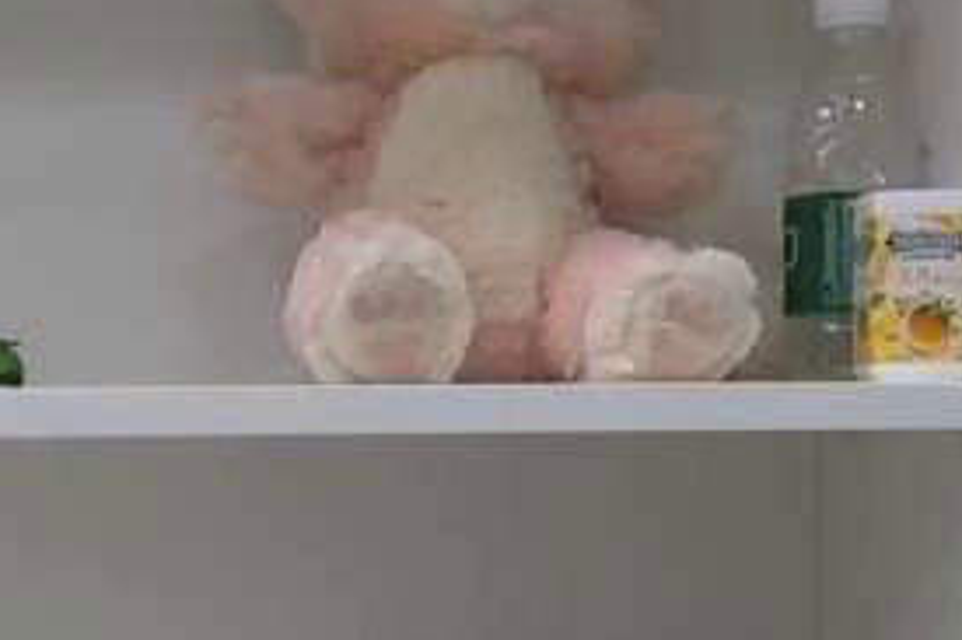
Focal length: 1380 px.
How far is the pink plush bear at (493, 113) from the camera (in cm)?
64.2
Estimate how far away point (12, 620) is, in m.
0.747
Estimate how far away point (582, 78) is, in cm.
65.5
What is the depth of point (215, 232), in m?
0.740
